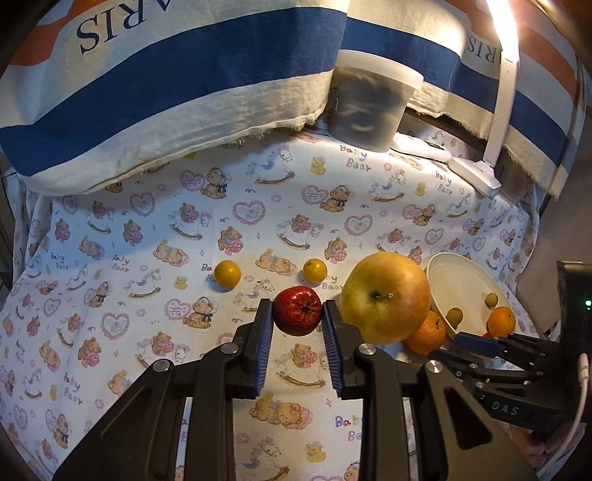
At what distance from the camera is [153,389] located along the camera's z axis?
5.0cm

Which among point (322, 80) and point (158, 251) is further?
point (158, 251)

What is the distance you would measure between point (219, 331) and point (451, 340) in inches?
10.57

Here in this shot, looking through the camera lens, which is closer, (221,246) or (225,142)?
(225,142)

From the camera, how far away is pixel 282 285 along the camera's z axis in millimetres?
253

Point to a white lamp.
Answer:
(499, 111)

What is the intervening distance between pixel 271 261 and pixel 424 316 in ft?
0.59

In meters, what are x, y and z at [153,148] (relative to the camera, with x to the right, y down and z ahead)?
(-0.116, -0.081, 0.147)

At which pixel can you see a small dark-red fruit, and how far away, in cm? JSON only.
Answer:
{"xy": [296, 310], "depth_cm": 10.8}

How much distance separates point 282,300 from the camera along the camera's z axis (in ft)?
0.36

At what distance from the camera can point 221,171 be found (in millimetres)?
211

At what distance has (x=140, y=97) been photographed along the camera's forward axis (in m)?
0.12

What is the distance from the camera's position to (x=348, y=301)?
0.19 m

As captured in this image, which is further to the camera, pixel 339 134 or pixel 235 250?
pixel 235 250

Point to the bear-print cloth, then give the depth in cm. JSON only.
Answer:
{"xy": [147, 259], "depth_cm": 24.0}

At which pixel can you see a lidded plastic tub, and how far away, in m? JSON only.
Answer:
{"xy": [370, 99], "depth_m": 0.189}

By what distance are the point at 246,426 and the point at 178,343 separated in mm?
96

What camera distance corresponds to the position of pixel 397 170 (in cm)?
22.6

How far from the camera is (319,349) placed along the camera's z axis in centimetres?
19.8

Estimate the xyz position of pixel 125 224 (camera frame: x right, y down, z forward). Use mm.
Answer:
(-212, -29, 226)

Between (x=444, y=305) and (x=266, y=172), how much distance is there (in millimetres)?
282
